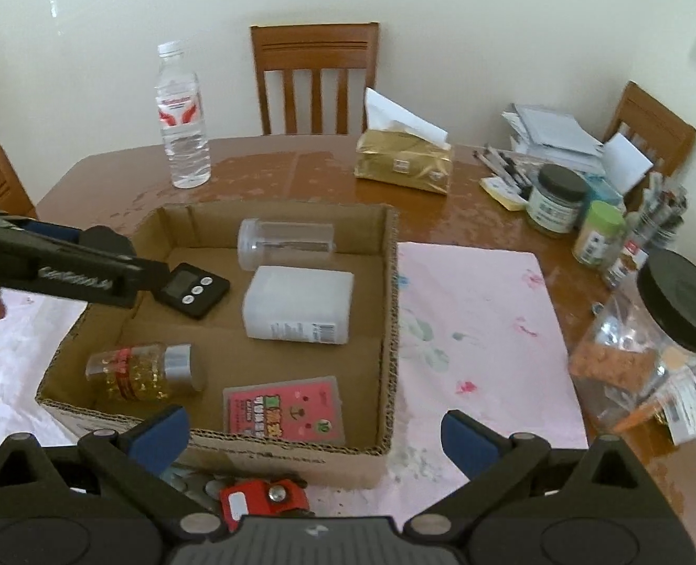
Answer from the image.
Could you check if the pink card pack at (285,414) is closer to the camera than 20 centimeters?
No
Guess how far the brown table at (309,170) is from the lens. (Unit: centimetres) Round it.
57 centimeters
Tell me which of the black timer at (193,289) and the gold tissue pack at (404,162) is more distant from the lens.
The gold tissue pack
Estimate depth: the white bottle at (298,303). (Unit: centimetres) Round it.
30 centimeters
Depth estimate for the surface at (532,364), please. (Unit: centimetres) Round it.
33 centimeters
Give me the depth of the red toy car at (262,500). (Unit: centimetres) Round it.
20 centimeters
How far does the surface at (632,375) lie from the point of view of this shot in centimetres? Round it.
26 centimeters
